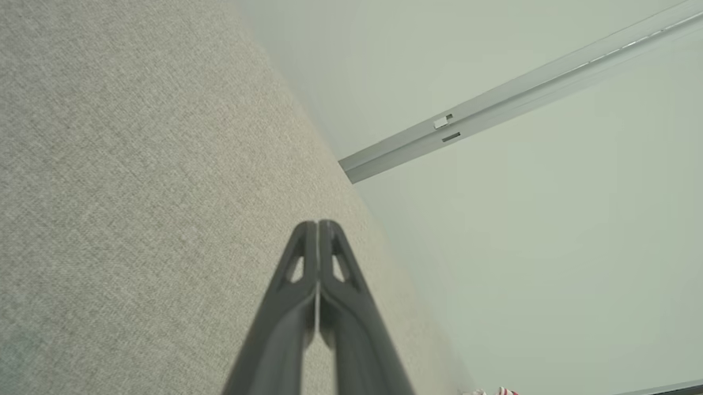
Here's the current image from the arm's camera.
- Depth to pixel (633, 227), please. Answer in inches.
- 30.7 inches
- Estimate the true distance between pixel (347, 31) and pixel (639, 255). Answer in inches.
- 28.2 inches
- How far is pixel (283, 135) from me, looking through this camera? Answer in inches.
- 13.4 inches
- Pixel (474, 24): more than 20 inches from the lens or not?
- yes
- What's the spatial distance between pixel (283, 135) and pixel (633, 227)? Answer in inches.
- 29.4 inches
